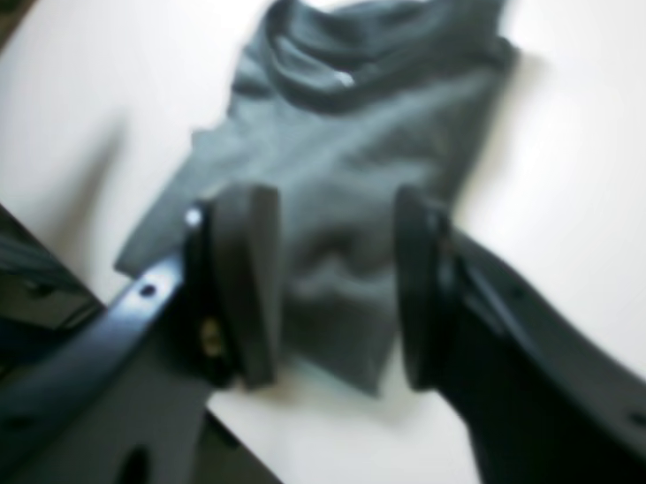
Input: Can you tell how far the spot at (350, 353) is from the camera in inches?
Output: 9.9 inches
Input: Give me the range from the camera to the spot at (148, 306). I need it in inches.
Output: 3.1 inches
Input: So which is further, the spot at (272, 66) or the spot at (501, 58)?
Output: The spot at (272, 66)
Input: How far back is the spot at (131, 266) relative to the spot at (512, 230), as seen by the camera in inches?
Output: 3.3 inches
